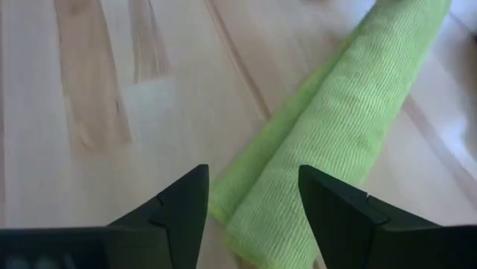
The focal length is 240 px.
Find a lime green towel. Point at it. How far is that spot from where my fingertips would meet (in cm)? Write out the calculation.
Where the fingertips would meet: at (262, 176), depth ≈ 10.9 cm
Lime green towel: at (330, 140), depth ≈ 15.2 cm
Forward = object depth - fingertip depth = 15.2 - 10.9 = 4.3 cm
Right of the fingertips ≈ 4.7 cm
Down from the fingertips ≈ -1.5 cm
Distance = √(forward² + right² + down²) = √(4.3² + 4.7² + (-1.5)²) = 6.5 cm
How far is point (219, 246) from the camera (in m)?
0.158
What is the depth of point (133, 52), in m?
0.218
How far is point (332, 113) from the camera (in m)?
0.159
